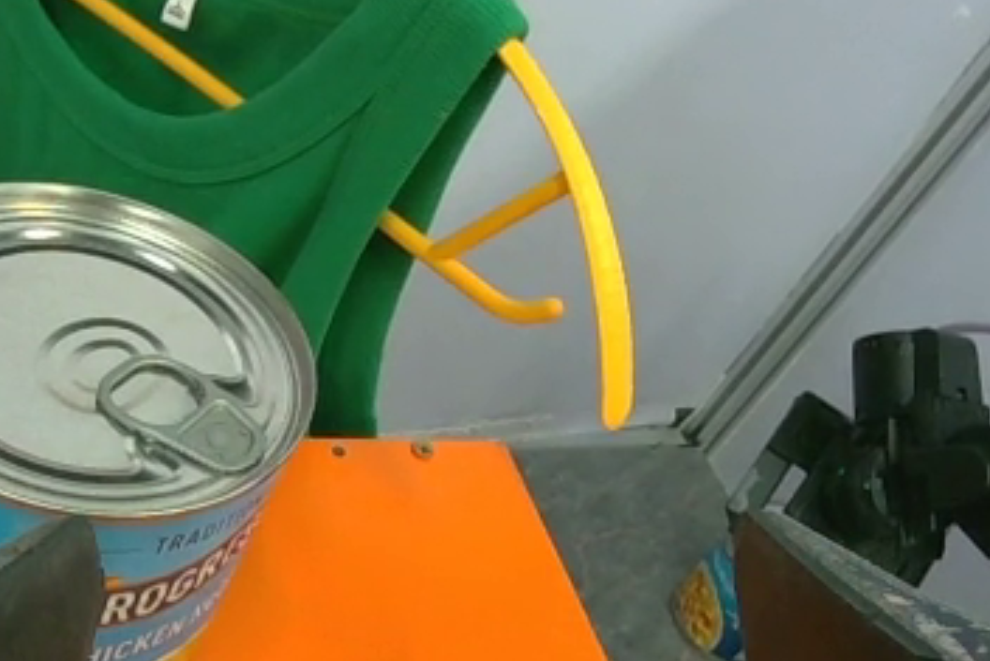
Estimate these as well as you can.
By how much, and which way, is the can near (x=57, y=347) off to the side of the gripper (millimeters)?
left by 64 mm

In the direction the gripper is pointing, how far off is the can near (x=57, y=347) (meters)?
0.05 m

